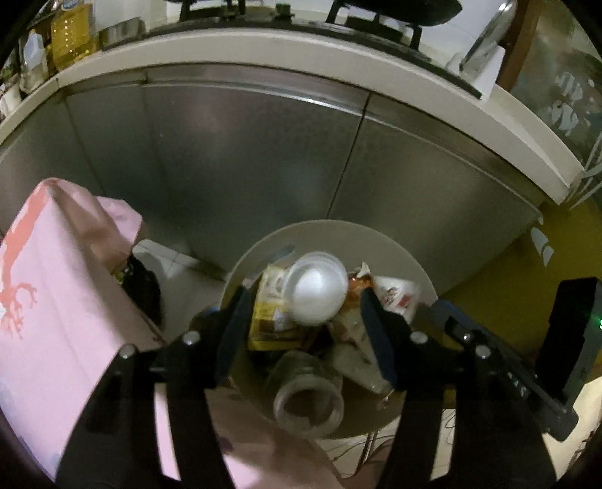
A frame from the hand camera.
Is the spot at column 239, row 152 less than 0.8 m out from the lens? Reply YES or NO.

YES

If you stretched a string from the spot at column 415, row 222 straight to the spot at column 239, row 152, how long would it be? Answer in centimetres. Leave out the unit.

31.8

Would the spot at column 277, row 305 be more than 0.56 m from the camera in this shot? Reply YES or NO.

NO

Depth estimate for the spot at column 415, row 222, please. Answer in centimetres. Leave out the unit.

37.0

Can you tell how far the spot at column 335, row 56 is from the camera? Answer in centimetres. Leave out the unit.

19.4

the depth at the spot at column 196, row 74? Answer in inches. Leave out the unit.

9.7

